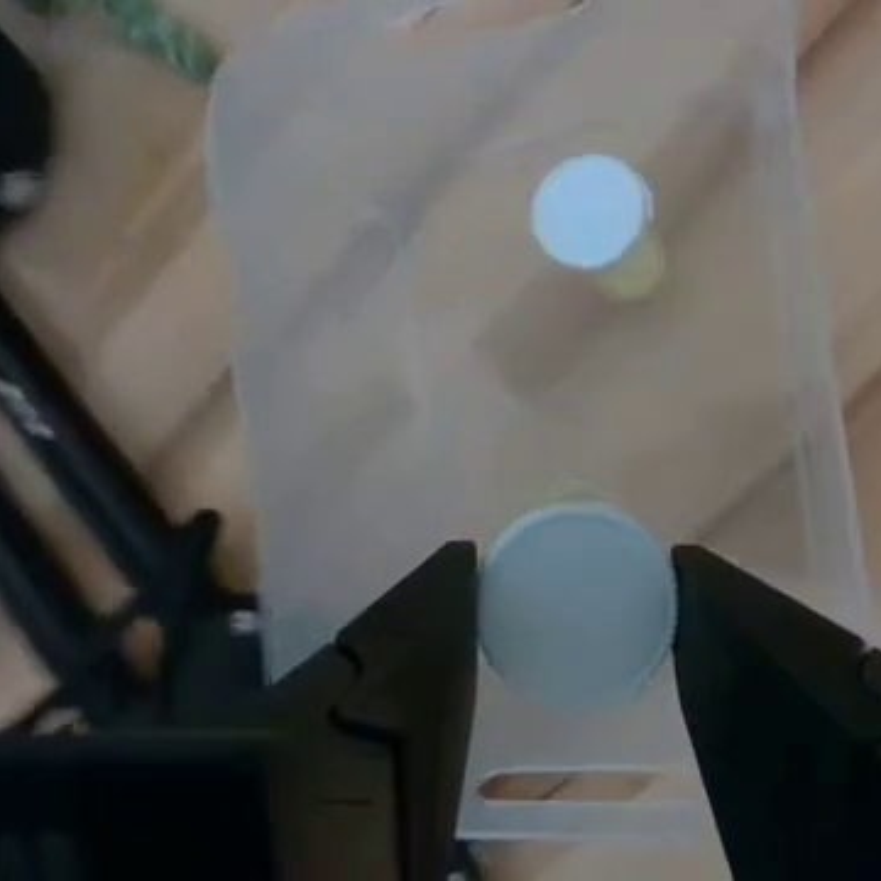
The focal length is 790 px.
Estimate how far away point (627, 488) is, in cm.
25.3
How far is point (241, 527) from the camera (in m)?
0.299
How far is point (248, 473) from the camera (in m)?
0.297
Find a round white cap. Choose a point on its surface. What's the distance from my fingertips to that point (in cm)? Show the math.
Where the fingertips would meet: pixel (583, 586), depth ≈ 11.0 cm
Round white cap: pixel (578, 620), depth ≈ 10.8 cm
Ahead = object depth - fingertip depth = 10.8 - 11.0 = -0.2 cm
Right of the fingertips ≈ -0.1 cm
Down from the fingertips ≈ 0.5 cm
Total distance = √(ahead² + right² + down²) = √((-0.2)² + (-0.1)² + 0.5²) = 0.5 cm
